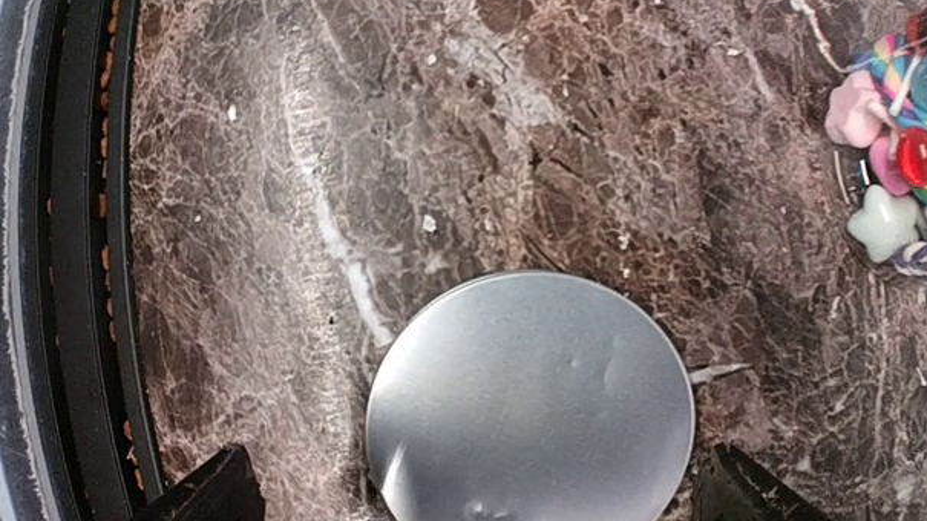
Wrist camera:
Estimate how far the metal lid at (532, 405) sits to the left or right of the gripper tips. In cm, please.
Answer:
Right by 1.4 cm.
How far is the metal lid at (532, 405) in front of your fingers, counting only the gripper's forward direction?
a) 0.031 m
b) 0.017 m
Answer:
a) 0.031 m
